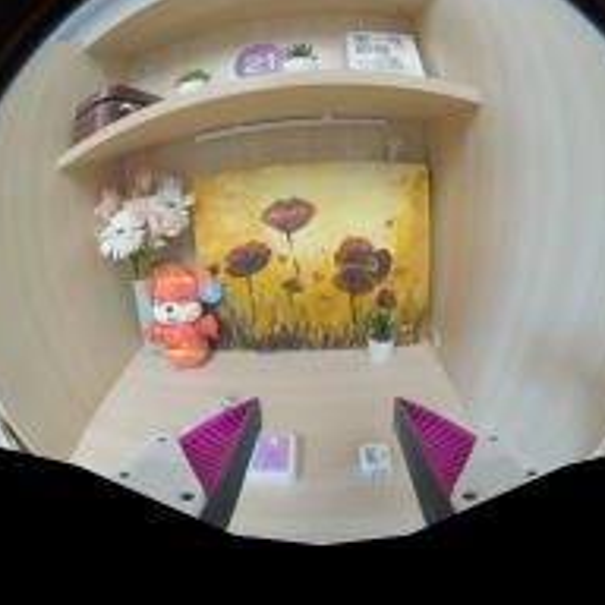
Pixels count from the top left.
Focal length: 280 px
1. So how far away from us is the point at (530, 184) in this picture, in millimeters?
206
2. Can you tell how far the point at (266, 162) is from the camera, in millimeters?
537
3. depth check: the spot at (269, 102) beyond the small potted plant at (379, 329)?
nope
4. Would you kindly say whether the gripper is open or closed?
Open
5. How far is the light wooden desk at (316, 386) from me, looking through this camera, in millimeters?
513
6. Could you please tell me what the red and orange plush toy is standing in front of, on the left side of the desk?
A light blue vase of flowers
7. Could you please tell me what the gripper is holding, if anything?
Nothing
